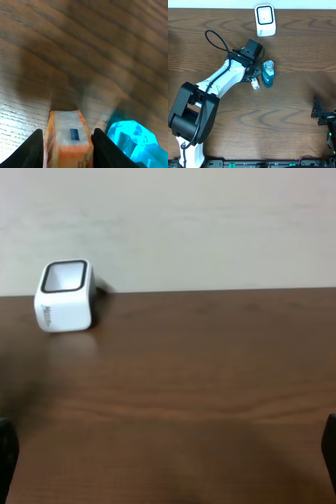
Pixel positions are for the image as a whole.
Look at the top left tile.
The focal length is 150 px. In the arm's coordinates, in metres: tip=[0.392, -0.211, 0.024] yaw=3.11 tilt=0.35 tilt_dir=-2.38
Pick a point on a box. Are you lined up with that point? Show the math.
Box: at (71, 139)
Spot straight below the gripper: (63, 137)
Offset right in the image ≈ 0.000 m
Offset up in the image ≈ 0.009 m
Image right, in the arm's axes = (cos(yaw), sin(yaw)) = (cos(3.11), sin(3.11)) = (-1.000, 0.032)
Image up, in the arm's axes = (-sin(yaw), cos(yaw)) = (-0.032, -1.000)
Move = offset right · image right + offset up · image up = 0.000 · (-1.000, 0.032) + 0.009 · (-0.032, -1.000) = (0.000, -0.009) m
Goal = tip + move = (0.392, -0.211) + (0.000, -0.009) = (0.392, -0.220) m
Distance to move = √(0.000² + (-0.009)²) = 0.009 m
Lined up (within 0.02 m)? 0.009 < 0.02, so yes
